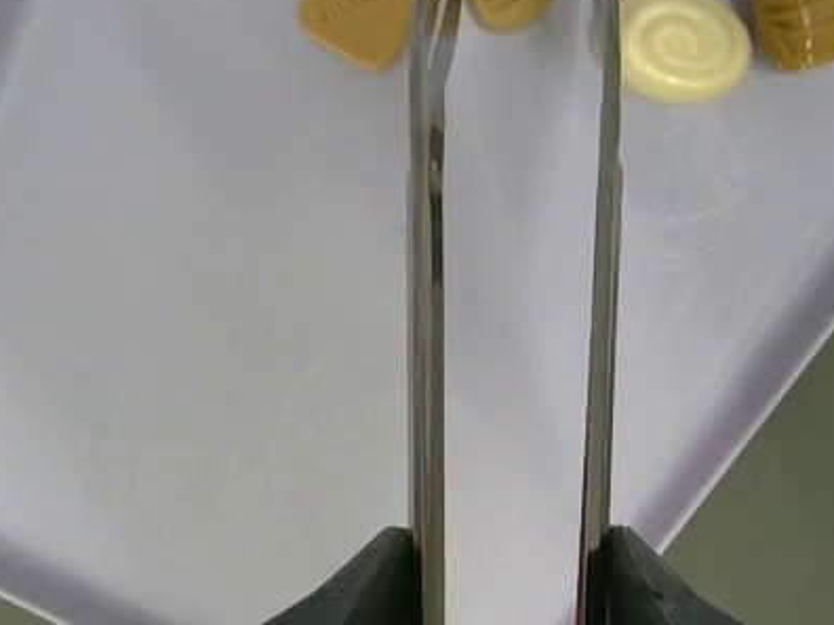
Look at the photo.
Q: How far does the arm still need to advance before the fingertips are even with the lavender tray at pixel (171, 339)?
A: 0.087 m
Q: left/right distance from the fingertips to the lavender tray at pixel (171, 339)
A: 0.096 m to the left
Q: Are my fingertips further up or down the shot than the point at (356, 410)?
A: down
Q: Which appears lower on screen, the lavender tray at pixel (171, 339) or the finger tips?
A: the finger tips
